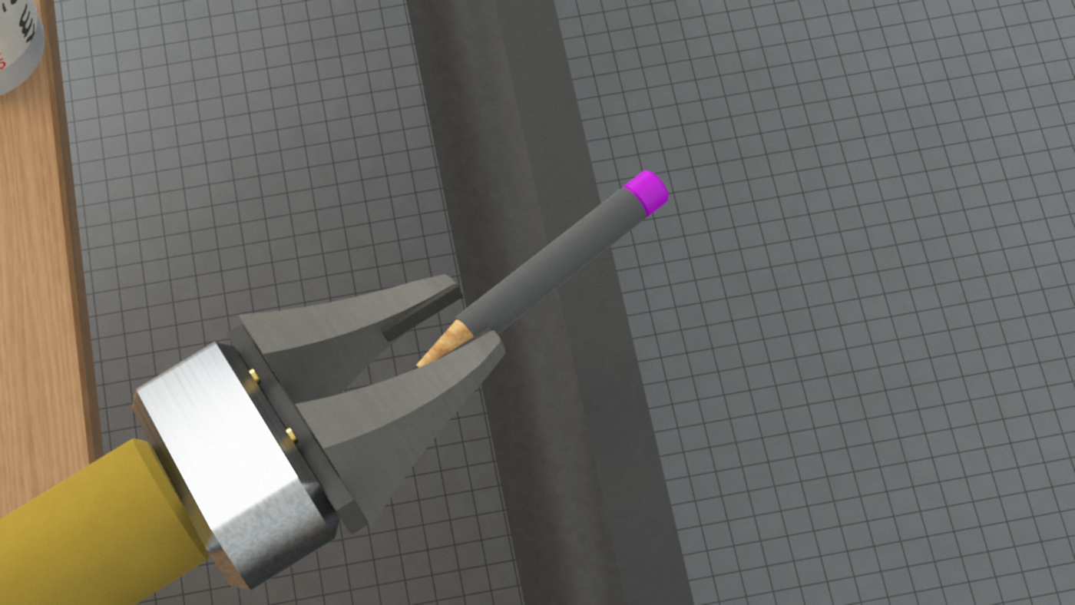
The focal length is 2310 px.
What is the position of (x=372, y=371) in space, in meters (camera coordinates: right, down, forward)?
(-0.108, 0.046, 1.520)

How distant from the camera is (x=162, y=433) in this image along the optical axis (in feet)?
2.206

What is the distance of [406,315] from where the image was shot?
2.261ft

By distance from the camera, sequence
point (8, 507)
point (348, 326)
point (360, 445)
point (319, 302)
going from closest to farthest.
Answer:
point (360, 445), point (348, 326), point (8, 507), point (319, 302)

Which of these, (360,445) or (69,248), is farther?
(69,248)

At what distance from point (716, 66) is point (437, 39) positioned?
0.393 metres

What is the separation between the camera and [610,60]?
1630 millimetres

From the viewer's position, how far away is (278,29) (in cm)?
164.8

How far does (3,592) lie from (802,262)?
972 millimetres

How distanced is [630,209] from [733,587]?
79.2 cm

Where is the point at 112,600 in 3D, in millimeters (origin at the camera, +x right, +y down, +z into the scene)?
(-120, 84, 653)

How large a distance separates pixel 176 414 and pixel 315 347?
1.78 inches

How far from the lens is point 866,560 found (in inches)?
57.19

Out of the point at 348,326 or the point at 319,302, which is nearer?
the point at 348,326

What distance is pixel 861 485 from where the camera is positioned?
1476 mm

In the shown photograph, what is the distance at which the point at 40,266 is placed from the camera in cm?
87.1

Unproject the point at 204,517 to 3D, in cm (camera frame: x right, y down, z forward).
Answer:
(-9.2, 5.9, 63.8)

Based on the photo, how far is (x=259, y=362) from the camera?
2.276ft

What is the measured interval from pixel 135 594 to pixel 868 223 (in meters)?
0.979

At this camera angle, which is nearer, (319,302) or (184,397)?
(184,397)

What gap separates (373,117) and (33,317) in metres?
0.767

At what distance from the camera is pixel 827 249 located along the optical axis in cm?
155.6

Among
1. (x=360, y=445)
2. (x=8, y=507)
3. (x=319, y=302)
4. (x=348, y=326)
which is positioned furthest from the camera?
(x=319, y=302)
